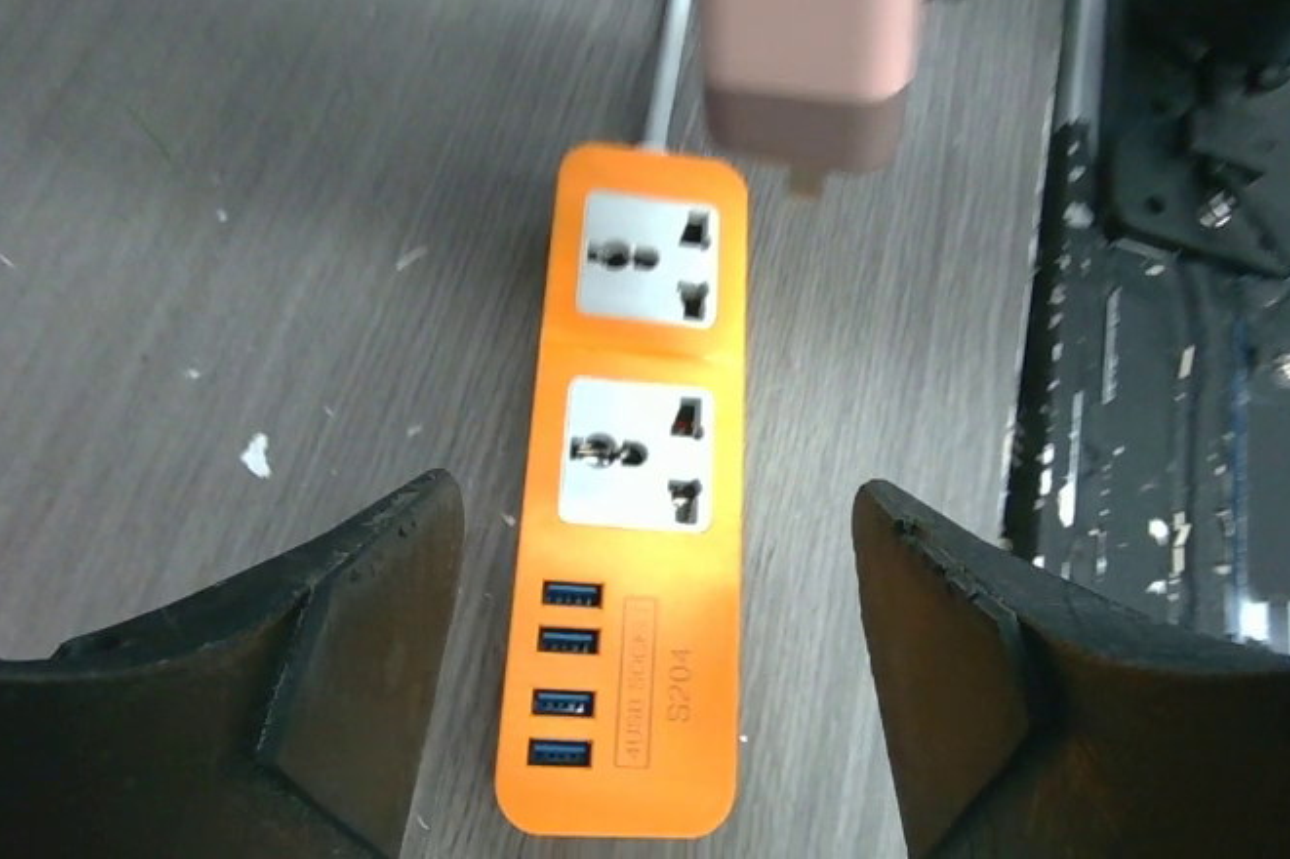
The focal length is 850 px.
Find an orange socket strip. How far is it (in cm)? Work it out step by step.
Pixel: (619, 682)
Opposite edges: (525, 489), (742, 494)
Size in pixels = sqrt((742 - 525)^2 + (494 - 489)^2) = 217 px
Real size: about 4.8 cm
Depth = focal length * real size / size in pixels = 850 * 4.8 / 217 = 18.8 cm
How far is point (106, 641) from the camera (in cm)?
7.6
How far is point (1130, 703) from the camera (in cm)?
6.0
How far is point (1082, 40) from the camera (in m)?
0.30
